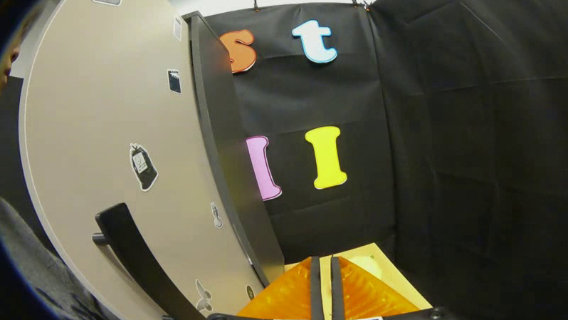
In terms of depth, which comes first from the camera: the yellow table at (403,288) or pixel (288,261)?
A. the yellow table at (403,288)
B. pixel (288,261)
Answer:
A. the yellow table at (403,288)
In terms of depth, which comes first from the camera: pixel (464,187) or pixel (263,191)?
A. pixel (263,191)
B. pixel (464,187)
Answer:
B. pixel (464,187)
In terms of depth, which comes first from the camera: pixel (475,145) or pixel (269,108)?
A. pixel (269,108)
B. pixel (475,145)
Answer:
B. pixel (475,145)
In terms of depth, which comes first from the camera: pixel (458,279) or pixel (479,268)?
A. pixel (458,279)
B. pixel (479,268)
Answer:
B. pixel (479,268)
